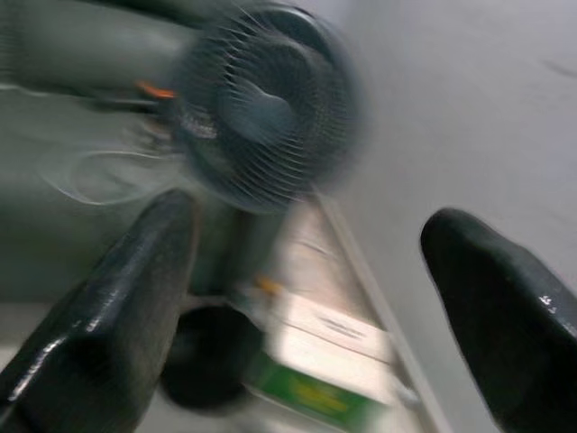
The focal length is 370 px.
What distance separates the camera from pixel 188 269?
9.2cm

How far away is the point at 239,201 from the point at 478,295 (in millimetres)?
484

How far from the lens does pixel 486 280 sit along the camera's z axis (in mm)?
74

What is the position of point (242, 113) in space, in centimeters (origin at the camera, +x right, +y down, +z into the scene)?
(-7.0, -12.8, 50.3)

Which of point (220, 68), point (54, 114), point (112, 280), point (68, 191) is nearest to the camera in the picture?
point (112, 280)

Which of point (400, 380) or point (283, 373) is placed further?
point (400, 380)

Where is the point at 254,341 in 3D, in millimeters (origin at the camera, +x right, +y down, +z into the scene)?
(-103, 354, 969)

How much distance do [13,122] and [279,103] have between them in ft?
2.450

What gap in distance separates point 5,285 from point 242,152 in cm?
77.6

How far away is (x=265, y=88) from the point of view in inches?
19.33

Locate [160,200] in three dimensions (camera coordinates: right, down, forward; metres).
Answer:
(-0.033, -0.002, 0.090)

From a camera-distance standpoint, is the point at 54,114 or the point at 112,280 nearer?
the point at 112,280

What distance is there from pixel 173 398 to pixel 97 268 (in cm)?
89.3

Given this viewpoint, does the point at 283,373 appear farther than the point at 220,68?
Yes

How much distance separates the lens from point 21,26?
95.9 centimetres

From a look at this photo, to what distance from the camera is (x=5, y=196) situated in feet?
2.476

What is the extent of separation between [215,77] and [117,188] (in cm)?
42.9

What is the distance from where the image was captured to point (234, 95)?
499 mm

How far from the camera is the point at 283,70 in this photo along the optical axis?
1.587ft

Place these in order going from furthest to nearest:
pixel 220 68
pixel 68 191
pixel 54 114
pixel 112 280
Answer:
pixel 54 114, pixel 68 191, pixel 220 68, pixel 112 280

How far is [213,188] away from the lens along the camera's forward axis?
0.537m

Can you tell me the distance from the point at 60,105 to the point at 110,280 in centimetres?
111.1

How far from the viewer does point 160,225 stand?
77 millimetres
